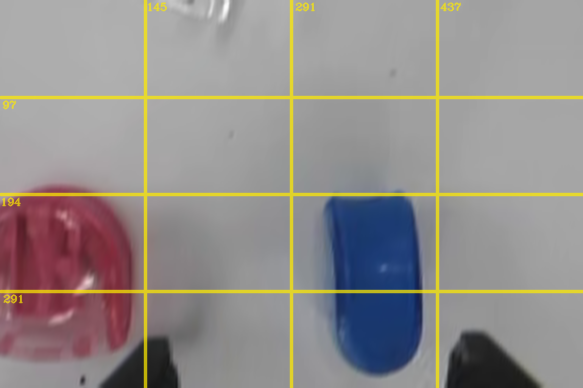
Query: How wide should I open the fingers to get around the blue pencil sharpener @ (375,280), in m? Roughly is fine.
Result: 0.02 m
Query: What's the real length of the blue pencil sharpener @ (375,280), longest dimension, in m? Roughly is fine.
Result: 0.04 m
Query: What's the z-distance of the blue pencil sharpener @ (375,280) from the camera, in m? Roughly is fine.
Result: 0.16 m
